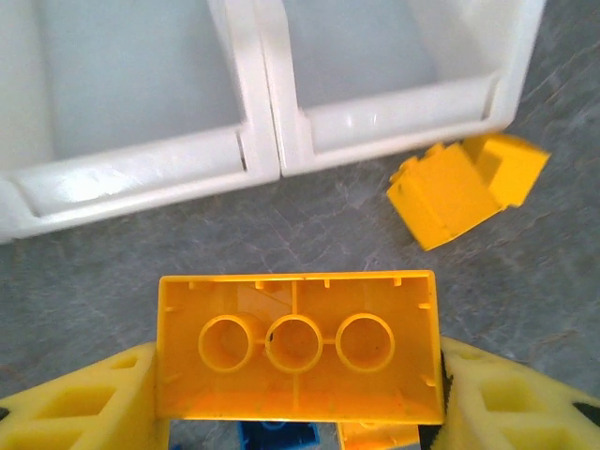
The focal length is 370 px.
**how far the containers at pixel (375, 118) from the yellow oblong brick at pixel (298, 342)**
About 12.0 cm, straight-line.

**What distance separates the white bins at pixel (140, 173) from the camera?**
16.0 cm, roughly.

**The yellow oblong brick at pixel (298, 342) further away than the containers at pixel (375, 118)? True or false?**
False

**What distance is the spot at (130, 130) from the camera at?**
I'd say 20.0 cm.

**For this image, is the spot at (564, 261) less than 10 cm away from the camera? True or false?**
False

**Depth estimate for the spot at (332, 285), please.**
It's about 8.4 cm away.

